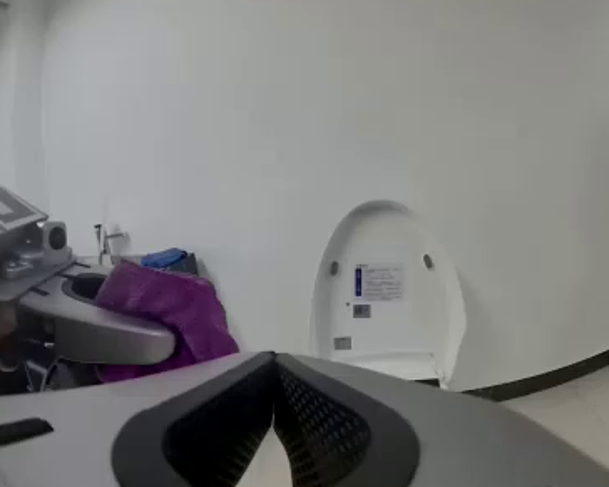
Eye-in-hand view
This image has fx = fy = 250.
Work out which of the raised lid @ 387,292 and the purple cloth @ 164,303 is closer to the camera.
The purple cloth
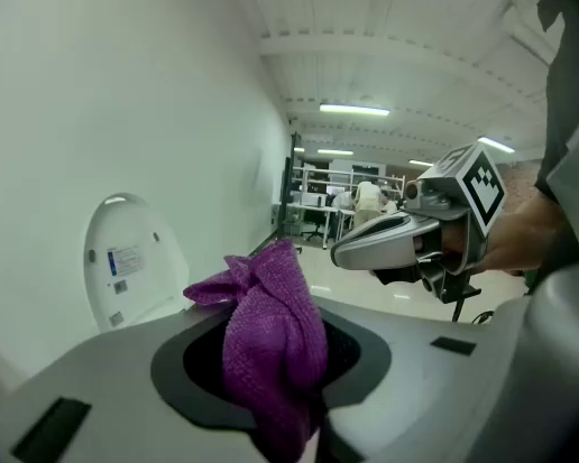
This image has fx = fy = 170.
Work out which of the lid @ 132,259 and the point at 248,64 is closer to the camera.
The lid @ 132,259
